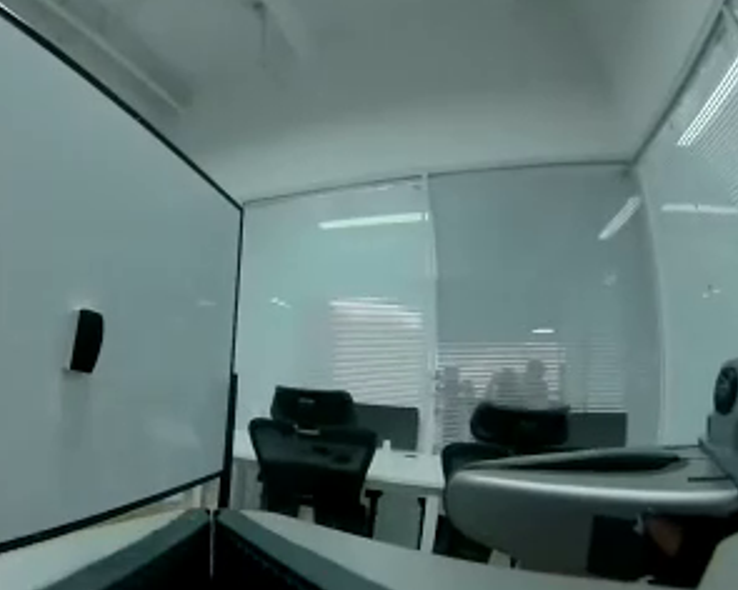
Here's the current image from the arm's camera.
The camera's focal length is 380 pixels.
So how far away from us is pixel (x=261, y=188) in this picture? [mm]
about 2412 mm
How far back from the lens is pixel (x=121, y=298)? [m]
about 0.60 m
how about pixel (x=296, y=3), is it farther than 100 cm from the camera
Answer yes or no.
yes
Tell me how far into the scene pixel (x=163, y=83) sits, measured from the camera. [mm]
about 2475 mm
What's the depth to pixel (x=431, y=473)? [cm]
about 159 cm
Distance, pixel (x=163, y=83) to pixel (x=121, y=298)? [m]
about 2.74 m
